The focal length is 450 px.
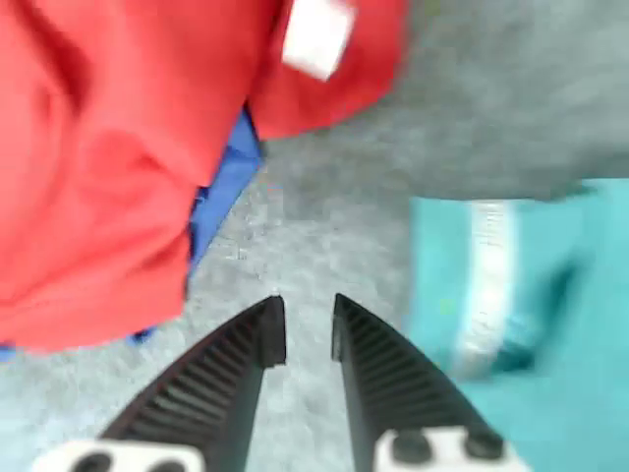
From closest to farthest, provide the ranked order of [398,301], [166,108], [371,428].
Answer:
[371,428] → [166,108] → [398,301]

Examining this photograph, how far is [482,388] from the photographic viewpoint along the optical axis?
0.180 meters

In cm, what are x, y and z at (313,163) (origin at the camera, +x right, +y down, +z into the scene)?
(0.3, -2.4, 15.8)

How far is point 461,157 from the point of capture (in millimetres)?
156

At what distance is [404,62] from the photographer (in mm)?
144

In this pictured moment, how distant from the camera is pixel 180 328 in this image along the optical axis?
0.572 feet

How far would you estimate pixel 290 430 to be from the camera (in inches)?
7.39

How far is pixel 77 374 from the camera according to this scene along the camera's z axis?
181 millimetres

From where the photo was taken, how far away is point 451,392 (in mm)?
91

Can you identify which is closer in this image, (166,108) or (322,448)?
(166,108)

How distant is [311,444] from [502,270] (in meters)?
0.106

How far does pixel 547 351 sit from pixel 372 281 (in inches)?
2.91

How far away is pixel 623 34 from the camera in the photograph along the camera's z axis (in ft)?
0.454

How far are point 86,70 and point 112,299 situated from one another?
77 millimetres

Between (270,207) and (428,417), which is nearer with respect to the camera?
(428,417)

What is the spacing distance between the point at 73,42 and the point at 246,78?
0.157ft

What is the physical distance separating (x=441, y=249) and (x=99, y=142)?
116mm

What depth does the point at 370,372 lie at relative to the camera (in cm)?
9.9

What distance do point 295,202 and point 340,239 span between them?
2.1cm

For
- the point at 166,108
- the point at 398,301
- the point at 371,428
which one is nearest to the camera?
the point at 371,428

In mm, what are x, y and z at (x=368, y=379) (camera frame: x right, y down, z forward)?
(13, 31, 97)

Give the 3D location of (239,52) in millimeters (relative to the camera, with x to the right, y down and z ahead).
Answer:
(-19, -51, 127)

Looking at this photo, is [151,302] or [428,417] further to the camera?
[151,302]
